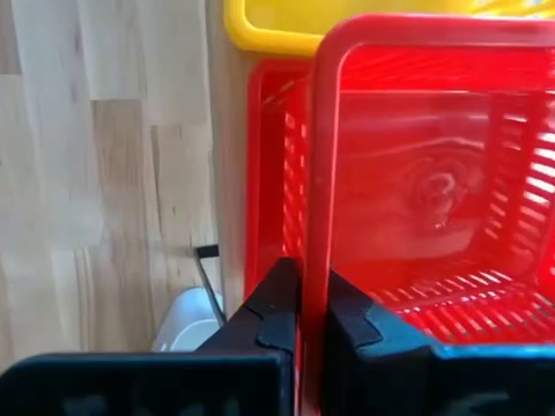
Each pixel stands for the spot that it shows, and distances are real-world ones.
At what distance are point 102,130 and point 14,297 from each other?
155mm

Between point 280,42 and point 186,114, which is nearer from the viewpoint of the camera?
point 280,42

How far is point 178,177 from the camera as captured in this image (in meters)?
0.326

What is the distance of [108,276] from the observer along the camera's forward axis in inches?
12.56

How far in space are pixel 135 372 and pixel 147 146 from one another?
0.992ft

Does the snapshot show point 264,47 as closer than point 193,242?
Yes

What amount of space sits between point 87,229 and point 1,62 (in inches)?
5.44

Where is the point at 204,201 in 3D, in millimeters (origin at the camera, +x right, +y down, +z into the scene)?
(-67, -6, 338)

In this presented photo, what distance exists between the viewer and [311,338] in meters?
0.080

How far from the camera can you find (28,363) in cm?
3.4

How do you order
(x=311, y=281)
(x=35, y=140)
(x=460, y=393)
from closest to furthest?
(x=460, y=393), (x=311, y=281), (x=35, y=140)

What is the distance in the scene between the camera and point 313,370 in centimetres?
8.1

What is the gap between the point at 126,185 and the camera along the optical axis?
0.312 metres

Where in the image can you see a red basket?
[442,208]

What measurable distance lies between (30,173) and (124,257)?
0.324 feet

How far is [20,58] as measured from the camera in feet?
0.883

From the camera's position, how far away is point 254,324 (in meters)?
0.066

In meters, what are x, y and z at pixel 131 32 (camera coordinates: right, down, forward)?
(-0.117, -0.140, 0.293)
